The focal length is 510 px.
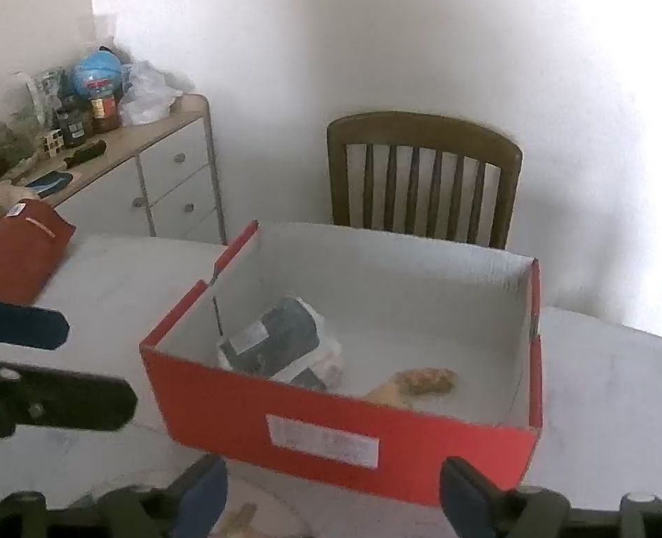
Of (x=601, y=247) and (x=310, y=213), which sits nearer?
(x=601, y=247)

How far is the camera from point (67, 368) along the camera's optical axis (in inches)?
19.42

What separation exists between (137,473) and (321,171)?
101.3 centimetres

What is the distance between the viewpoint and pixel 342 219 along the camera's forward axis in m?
1.287

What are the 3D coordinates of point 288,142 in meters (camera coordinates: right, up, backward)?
(-0.106, 0.321, -1.282)

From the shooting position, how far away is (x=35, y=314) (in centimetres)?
20.3

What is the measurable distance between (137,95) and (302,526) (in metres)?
1.147

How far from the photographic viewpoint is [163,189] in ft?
3.778

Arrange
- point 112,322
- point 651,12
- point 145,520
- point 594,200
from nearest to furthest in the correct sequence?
1. point 145,520
2. point 112,322
3. point 651,12
4. point 594,200

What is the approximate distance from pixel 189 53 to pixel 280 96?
0.273 meters

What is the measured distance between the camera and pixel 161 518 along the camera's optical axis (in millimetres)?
90

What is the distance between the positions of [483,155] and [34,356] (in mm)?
933

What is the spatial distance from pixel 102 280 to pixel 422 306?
1.358 ft

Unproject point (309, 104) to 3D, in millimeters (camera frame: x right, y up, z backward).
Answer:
(-52, 400, -1211)

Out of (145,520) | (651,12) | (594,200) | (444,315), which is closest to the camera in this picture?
(145,520)

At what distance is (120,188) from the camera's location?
1006mm

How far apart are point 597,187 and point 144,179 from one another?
1.019m

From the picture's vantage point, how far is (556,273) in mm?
1229

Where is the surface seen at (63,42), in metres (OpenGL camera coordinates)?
(-0.690, 0.620, -1.137)

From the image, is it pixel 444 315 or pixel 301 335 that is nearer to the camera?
pixel 301 335

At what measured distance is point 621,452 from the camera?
37.6 cm

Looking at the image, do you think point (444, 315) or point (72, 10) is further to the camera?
point (72, 10)

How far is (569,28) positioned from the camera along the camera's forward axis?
3.042ft
